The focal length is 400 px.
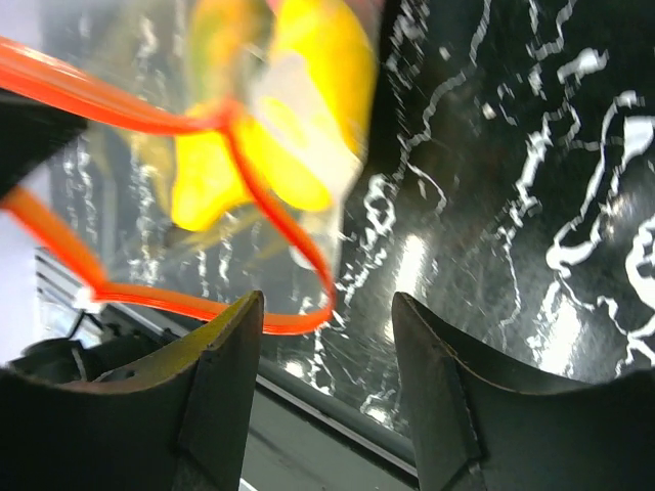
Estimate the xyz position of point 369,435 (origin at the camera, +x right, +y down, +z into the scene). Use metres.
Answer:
(0.033, 0.162, 0.348)

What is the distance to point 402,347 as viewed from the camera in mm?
130

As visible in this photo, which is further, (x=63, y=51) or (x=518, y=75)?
(x=63, y=51)

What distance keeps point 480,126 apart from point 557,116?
4.4 centimetres

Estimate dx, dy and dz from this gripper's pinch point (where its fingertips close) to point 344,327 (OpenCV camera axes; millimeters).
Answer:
(13, 47, 192)

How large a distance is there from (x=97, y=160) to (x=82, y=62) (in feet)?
0.387

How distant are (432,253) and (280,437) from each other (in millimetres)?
254

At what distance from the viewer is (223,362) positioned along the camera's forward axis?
94mm

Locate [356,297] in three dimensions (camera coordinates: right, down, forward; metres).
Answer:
(0.021, 0.039, 0.329)

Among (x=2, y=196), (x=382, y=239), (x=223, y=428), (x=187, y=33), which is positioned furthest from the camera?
(x=187, y=33)

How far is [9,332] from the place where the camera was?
0.666m

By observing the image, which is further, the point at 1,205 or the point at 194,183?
the point at 194,183

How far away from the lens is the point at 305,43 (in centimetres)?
19.9

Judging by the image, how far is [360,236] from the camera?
31.7cm

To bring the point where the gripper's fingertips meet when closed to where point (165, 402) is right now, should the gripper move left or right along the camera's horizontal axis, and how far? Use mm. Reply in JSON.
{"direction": "left", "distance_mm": 24}

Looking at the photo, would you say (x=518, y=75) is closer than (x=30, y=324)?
Yes

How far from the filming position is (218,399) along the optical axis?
0.091 m

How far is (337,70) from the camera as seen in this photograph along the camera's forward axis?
0.204m

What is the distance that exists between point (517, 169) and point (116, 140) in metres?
0.448

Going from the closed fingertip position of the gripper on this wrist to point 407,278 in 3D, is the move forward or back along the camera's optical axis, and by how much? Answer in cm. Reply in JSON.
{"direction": "forward", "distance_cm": 15.2}

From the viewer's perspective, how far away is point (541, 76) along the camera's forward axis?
0.762ft

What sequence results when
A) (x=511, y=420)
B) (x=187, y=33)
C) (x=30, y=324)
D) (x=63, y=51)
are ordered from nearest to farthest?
(x=511, y=420) → (x=187, y=33) → (x=63, y=51) → (x=30, y=324)

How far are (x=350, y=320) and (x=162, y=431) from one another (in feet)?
0.921

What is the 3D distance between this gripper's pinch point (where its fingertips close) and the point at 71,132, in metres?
0.121

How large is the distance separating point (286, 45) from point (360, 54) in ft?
0.136

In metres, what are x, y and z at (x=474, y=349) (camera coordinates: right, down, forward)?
(0.032, 0.022, 0.090)

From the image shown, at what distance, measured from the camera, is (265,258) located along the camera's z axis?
378mm
